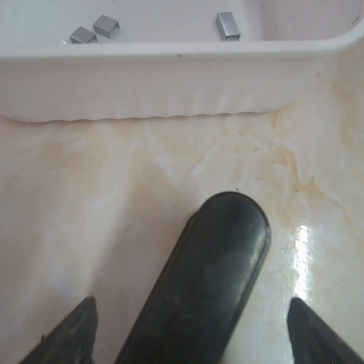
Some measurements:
Q1. From the jaws, how far left or right is the white tray at (154,85)? In cm, please. Answer in JSON. Positive means left.
A1. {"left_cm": 1.7}

Q2. From the jaws, how far left or right is the black stapler at (213,276)? In cm, please. Answer in JSON. Use signs: + is left.
A2. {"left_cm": -1.1}

Q3. how far forward must the claw go to be level with the black stapler at (213,276)
In cm, please. Answer in JSON.
A3. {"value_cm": 1.4}

Q4. How much reach is still needed along the approach axis to get level with the white tray at (154,85)? In cm, please. Answer in JSON.
A4. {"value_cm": 6.7}

Q5. Teleop question: on the wrist feed, do I drive up or down to aim at the white tray at (154,85)? Answer in JSON.
A5. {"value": "up"}

